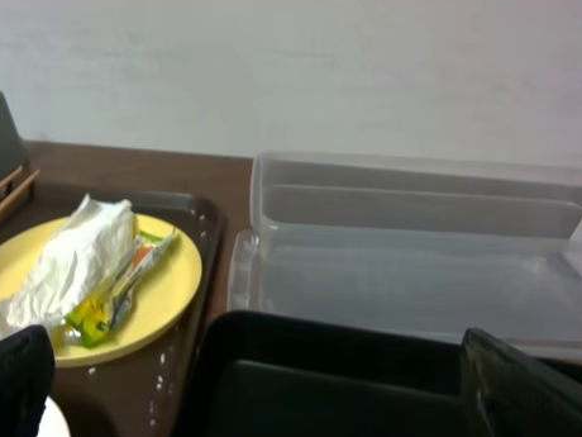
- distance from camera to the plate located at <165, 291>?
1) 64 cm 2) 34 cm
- 2)
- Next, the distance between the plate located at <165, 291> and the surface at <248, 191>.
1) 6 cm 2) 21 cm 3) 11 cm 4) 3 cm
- 2)
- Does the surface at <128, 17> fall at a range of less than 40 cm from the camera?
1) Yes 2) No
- 2)
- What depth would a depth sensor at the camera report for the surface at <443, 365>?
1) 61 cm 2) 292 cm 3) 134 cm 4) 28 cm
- 4)
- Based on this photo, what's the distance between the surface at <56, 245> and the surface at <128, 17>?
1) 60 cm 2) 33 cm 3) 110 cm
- 2)
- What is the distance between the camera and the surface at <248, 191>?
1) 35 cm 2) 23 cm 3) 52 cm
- 3)
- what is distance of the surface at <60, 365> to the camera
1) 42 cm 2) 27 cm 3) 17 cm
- 2)
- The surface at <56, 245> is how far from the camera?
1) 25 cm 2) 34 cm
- 2)
